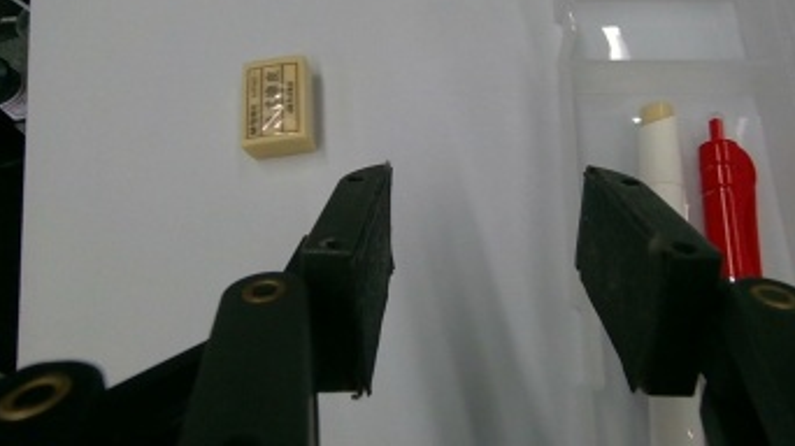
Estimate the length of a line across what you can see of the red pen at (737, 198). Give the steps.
Real size ≈ 1.6 cm
Endpoints: (703, 200), (757, 197)
Size in pixels = √((757 - 703)² + (200 - 197)²) = 54 px
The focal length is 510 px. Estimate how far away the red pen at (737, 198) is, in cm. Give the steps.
Depth = focal length · real size / size in pixels = 510 · 1.6 / 54 = 15.1 cm
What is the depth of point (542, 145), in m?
0.174
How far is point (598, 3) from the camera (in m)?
0.193
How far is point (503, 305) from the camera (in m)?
0.155
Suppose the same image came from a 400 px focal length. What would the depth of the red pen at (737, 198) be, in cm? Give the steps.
Depth = focal length · real size / size in pixels = 400 · 1.6 / 54 = 11.9 cm
